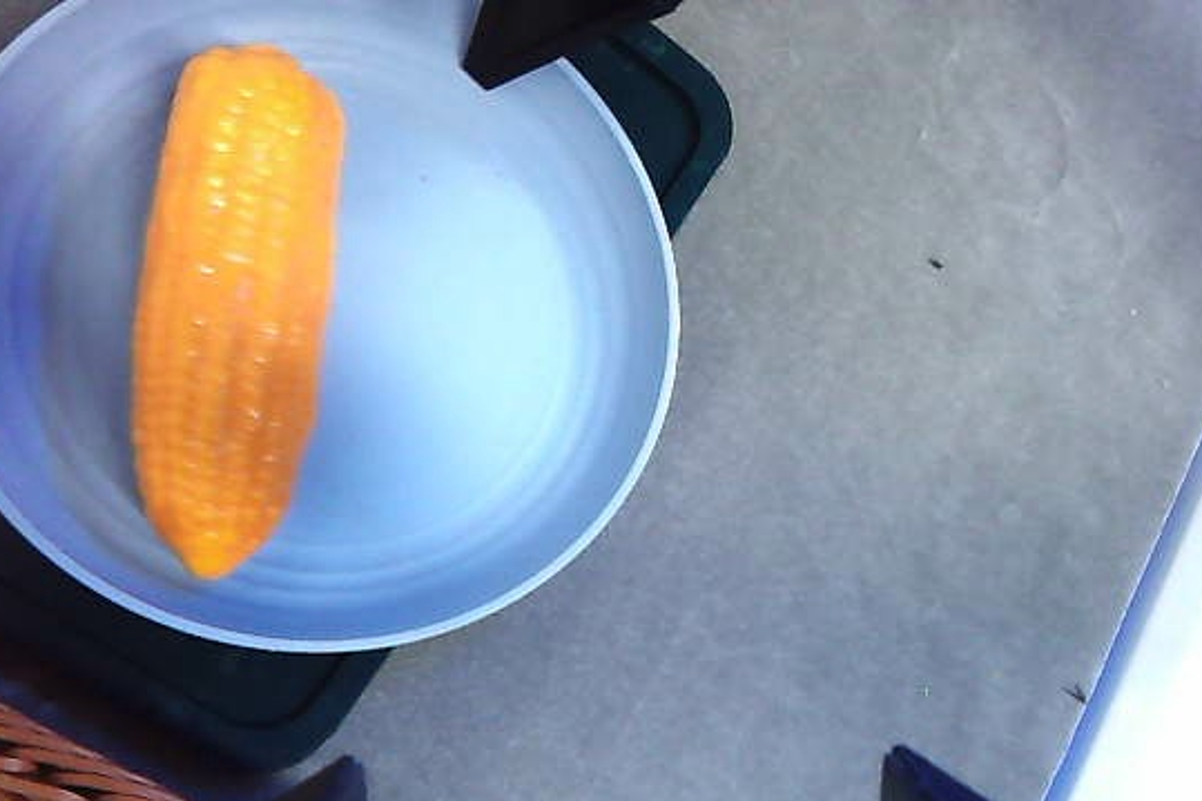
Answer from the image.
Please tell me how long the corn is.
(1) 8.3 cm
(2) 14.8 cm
(2)
